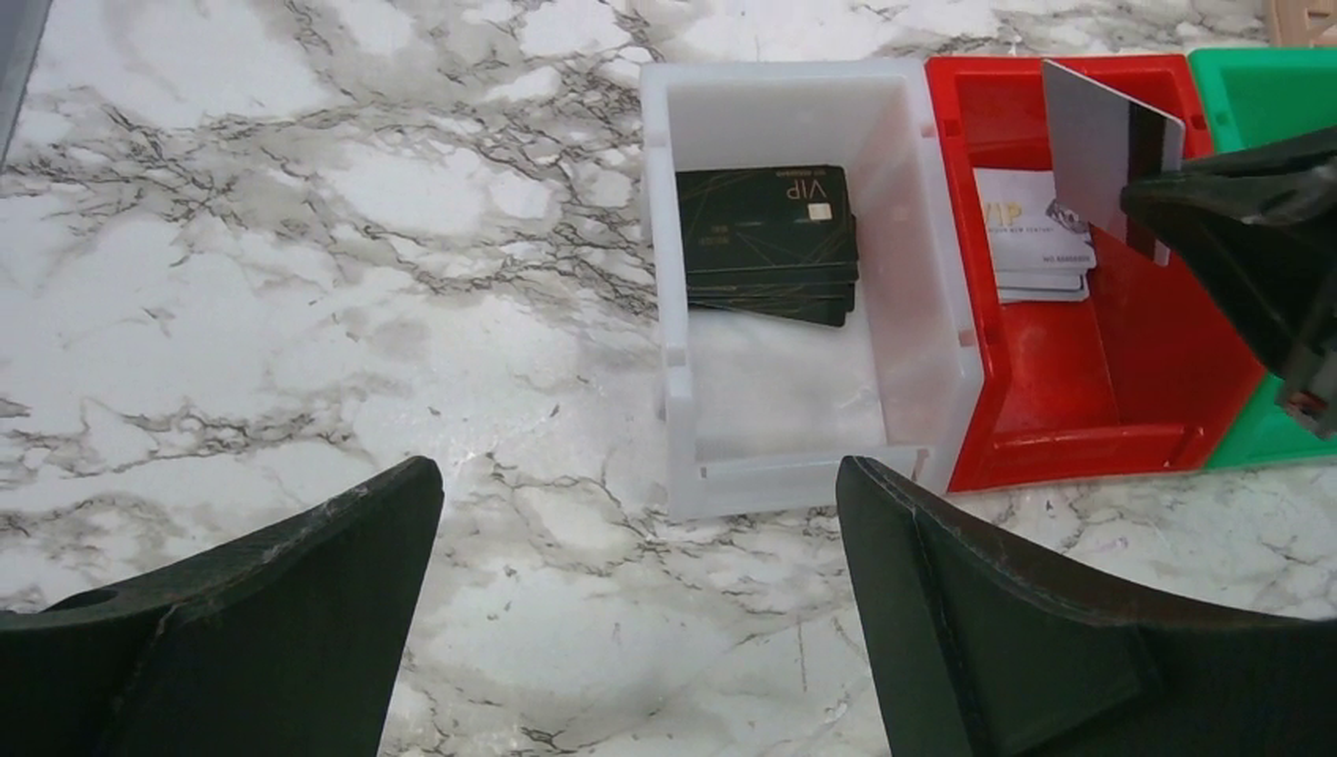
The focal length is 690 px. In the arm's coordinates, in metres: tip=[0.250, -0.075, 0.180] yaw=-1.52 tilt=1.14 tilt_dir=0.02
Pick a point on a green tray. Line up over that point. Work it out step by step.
Green tray: pixel (1265, 87)
Going straight down, the gripper lands at: (630, 525)
Offset right in the picture: about 0.283 m
Offset up in the picture: about 0.188 m
Picture right, in the arm's axes = (cos(yaw), sin(yaw)) = (cos(-1.52), sin(-1.52)) = (0.051, -0.999)
Picture up, in the arm's axes = (-sin(yaw), cos(yaw)) = (0.999, 0.051)
Move = offset right * picture right + offset up * picture up = 0.283 * (0.051, -0.999) + 0.188 * (0.999, 0.051) = (0.202, -0.273) m
New position = tip + move = (0.250, -0.075) + (0.202, -0.273) = (0.452, -0.348) m
Distance to move = sqrt(0.202^2 + (-0.273)^2) = 0.340 m
Lined up before moving (within 0.02 m)? 0.340 >= 0.02, so no
